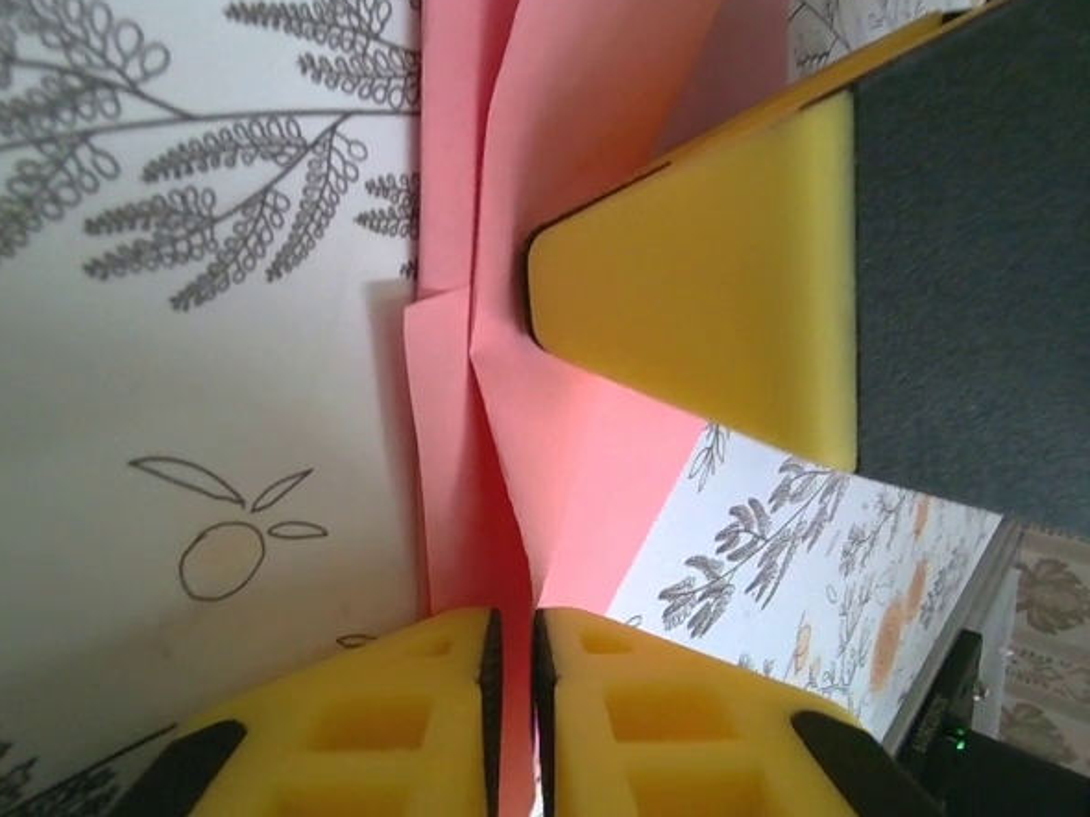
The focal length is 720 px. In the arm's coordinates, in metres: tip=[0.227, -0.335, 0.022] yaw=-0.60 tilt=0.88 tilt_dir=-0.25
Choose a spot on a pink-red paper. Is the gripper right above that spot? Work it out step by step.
Pink-red paper: pixel (566, 39)
Going straight down, the gripper lands at: (497, 628)
Error right in the picture ≈ 0.014 m
Error up in the picture ≈ 0.076 m
Picture right, in the arm's axes = (cos(yaw), sin(yaw)) = (cos(-0.60), sin(-0.60)) = (0.825, -0.565)
Picture up, in the arm's axes = (-sin(yaw), cos(yaw)) = (0.565, 0.825)
Move = error right · picture right + error up · picture up = 0.014 · (0.825, -0.565) + 0.076 · (0.565, 0.825) = (0.054, 0.055) m
Goal = tip + move = (0.227, -0.335) + (0.054, 0.055) = (0.281, -0.280) m
Distance to move = √(0.054² + 0.055²) = 0.077 m
Lined up (within 0.02 m)? 0.077 ≥ 0.02, so no
